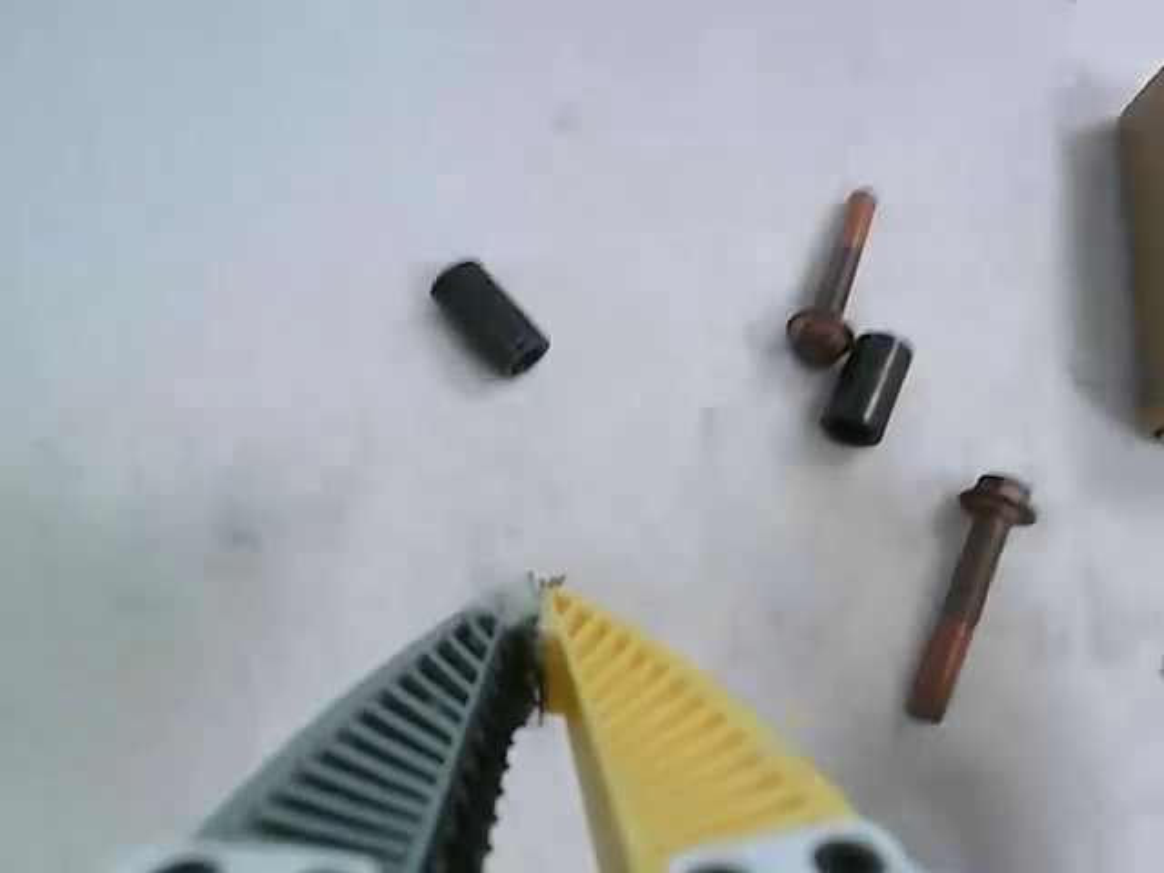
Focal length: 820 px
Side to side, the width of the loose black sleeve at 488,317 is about 1.8cm.
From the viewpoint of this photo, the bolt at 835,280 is 25.8cm away.
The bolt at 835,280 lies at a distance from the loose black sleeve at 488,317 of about 11.1cm.
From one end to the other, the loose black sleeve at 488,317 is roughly 3.6cm.
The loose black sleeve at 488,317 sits 23.0cm from the camera.
